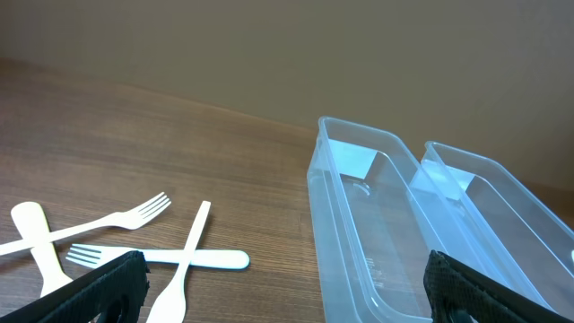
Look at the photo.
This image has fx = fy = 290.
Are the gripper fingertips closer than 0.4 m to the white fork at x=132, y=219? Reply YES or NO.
YES.
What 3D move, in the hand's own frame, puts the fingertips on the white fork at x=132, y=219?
0.162 m to the left, 0.115 m down and 0.174 m forward.
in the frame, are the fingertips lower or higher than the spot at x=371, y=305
Higher.
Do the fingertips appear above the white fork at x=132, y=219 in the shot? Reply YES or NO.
NO.
